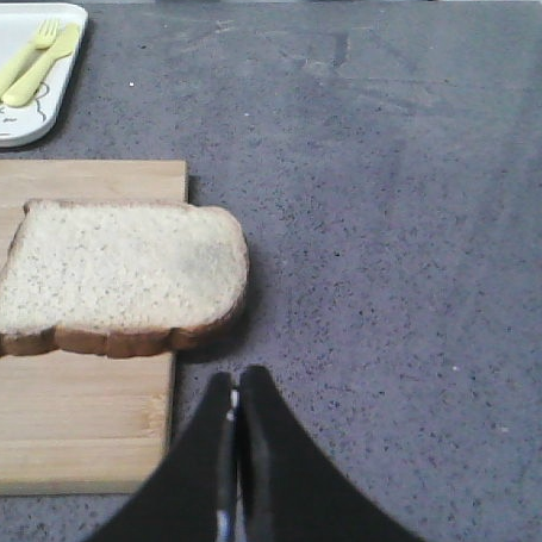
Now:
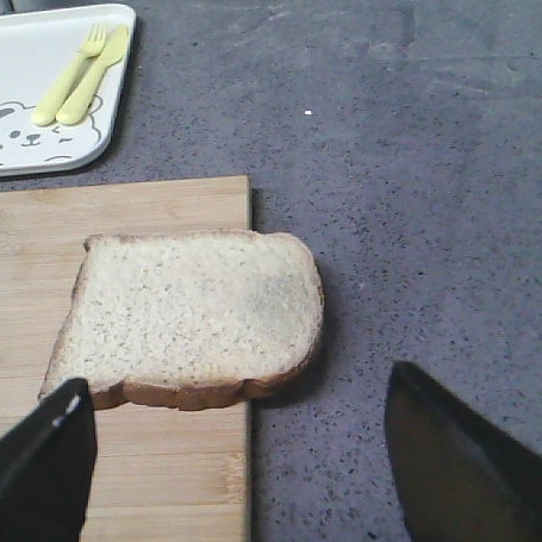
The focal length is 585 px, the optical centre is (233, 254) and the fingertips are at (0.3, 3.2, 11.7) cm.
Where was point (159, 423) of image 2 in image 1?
[87, 369]
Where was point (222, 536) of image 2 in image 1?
[139, 465]
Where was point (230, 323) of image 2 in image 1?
[161, 280]
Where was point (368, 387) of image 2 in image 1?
[284, 348]
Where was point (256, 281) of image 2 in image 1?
[188, 246]
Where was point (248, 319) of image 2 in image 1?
[178, 278]
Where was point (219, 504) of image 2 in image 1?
[140, 438]
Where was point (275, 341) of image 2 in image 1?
[202, 297]
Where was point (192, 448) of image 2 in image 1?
[117, 390]
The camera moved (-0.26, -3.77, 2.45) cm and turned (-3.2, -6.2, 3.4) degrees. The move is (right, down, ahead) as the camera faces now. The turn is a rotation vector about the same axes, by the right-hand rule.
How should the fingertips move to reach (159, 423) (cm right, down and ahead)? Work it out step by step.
In image 1: (87, 369)
Lens distortion: small
Without the rotation = (87, 369) rotated by (3.2, 6.2, -3.4) degrees = (160, 340)
Parallax in y = 340 - 423 = -83 px
Pixels from centre = 340 - 254 = 86 px
Depth = (focal length * move down - pixels from centre * move ahead) / parallax = (585 * (-3.77) - 86 * 2.45) / (-83) = (-2205.45 - 210.7) / (-83) = -2416.15 / (-83) = 29.1 cm
Right of the camera = (x - centre x) * depth / focal length = (159 - 233) * 29.1 / 585 = -3.7 cm
Down from the camera = (y - centre y) * depth / focal length = (423 - 254) * 29.1 / 585 = 8.4 cm
Offset = (right, down, depth) - fingertips = (-3.7, 8.4, 29.1) - (0.3, 3.2, 11.7) = (-4.0, 5.2, 17.4) cm
Between the fingers? no
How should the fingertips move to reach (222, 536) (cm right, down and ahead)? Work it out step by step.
In image 1: (139, 465)
Lens distortion: small
Without the rotation = (139, 465) rotated by (3.2, 6.2, -3.4) degrees = (215, 430)
Parallax in y = 430 - 536 = -106 px
Pixels from centre = 430 - 254 = 176 px
Depth = (focal length * move down - pixels from centre * move ahead) / parallax = (585 * (-3.77) - 176 * 2.45) / (-106) = (-2205.45 - 431.2) / (-106) = -2636.65 / (-106) = 24.9 cm
Right of the camera = (x - centre x) * depth / focal length = (222 - 233) * 24.9 / 585 = -0.5 cm
Down from the camera = (y - centre y) * depth / focal length = (536 - 254) * 24.9 / 585 = 12.0 cm
Offset = (right, down, depth) - fingertips = (-0.5, 12.0, 24.9) - (0.3, 3.2, 11.7) = (-0.8, 8.8, 13.2) cm
Between the fingers? no
